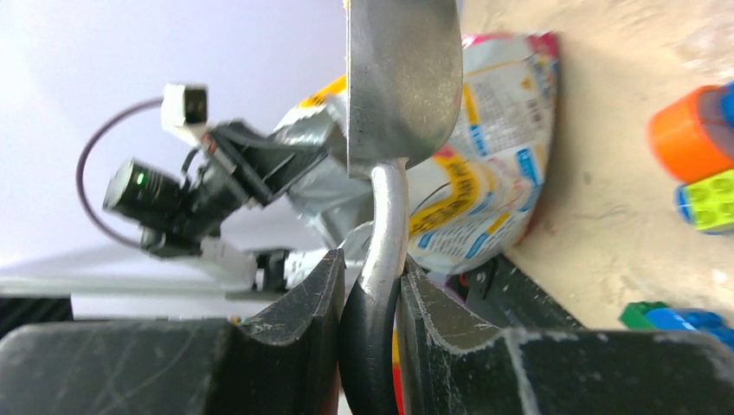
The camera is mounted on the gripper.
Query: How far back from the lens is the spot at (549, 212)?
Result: It's 44.6 centimeters away.
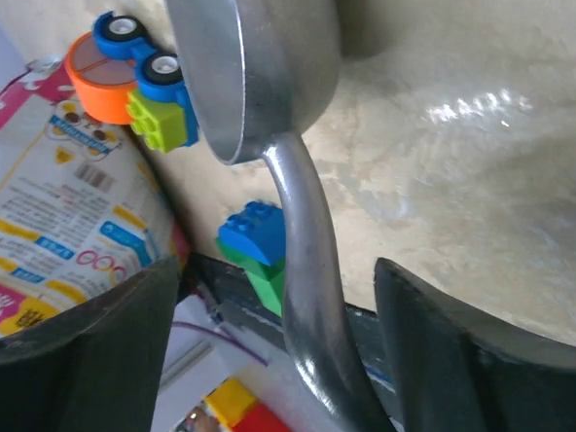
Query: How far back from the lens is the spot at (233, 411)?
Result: It's 87.0 centimeters away.
